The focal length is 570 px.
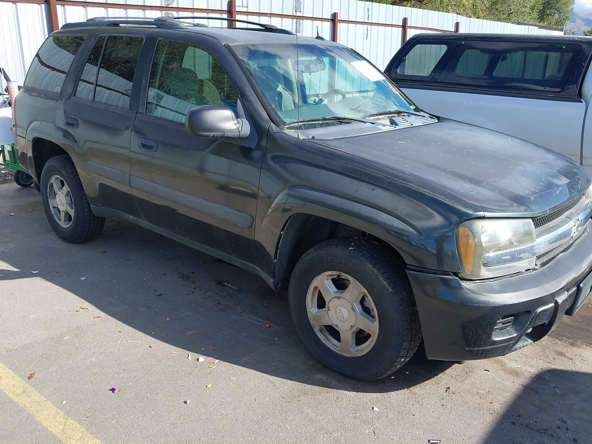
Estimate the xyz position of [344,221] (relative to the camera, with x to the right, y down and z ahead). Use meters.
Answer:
(0.26, 0.00, 3.01)

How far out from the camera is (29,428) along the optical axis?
2862 mm

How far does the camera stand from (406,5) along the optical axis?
2616 centimetres

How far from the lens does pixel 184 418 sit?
2929 mm

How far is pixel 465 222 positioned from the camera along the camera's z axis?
2.70 meters

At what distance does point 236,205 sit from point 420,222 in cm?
127

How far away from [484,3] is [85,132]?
30.7m

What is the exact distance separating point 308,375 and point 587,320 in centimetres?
215

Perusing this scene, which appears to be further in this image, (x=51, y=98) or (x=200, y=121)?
(x=51, y=98)

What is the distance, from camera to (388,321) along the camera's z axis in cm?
294

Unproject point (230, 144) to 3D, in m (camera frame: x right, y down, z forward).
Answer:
(-0.41, -0.48, 3.56)

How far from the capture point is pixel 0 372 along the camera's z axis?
332 cm

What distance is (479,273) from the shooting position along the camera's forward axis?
2751 millimetres

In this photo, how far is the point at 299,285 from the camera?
3310 mm

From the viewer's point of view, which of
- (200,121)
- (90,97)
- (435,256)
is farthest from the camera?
(90,97)

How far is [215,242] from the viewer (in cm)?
385

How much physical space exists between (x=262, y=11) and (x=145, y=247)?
25.3 ft

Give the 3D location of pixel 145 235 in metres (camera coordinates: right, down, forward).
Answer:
(-1.44, 0.13, 5.53)

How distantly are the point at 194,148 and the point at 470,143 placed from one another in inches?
70.3

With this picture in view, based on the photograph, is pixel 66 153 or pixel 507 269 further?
pixel 66 153

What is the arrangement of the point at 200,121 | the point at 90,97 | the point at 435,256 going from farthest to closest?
the point at 90,97 > the point at 200,121 > the point at 435,256

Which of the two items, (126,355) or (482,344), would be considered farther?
(126,355)

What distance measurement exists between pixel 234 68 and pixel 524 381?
8.42 feet
